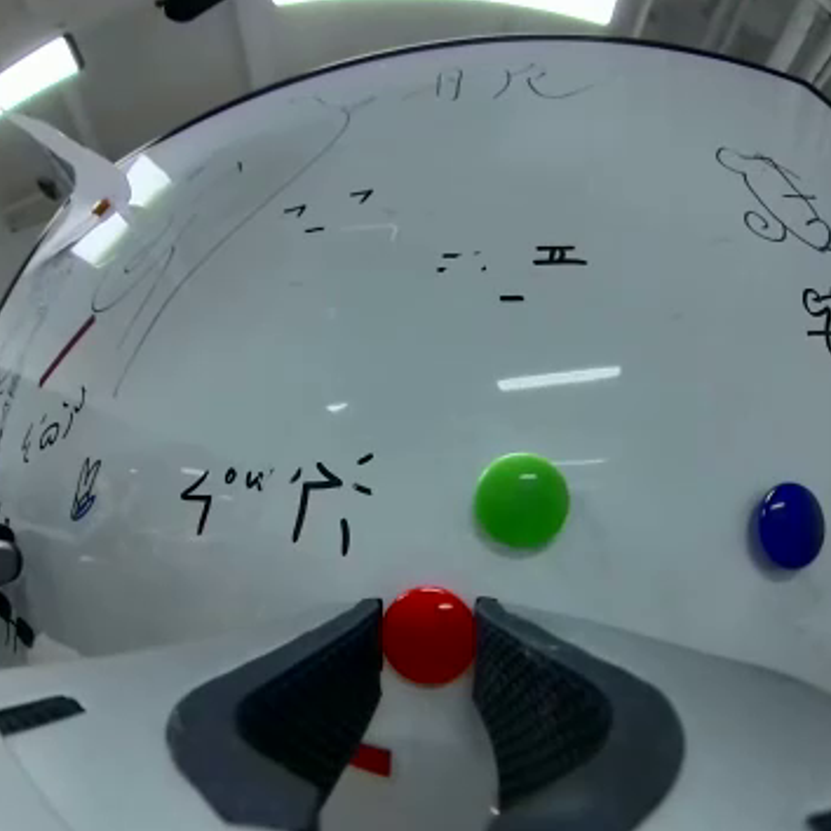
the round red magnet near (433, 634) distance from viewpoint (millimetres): 104
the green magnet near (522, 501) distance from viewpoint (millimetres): 106
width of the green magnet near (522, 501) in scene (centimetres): 3
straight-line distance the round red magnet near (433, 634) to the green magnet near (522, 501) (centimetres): 5
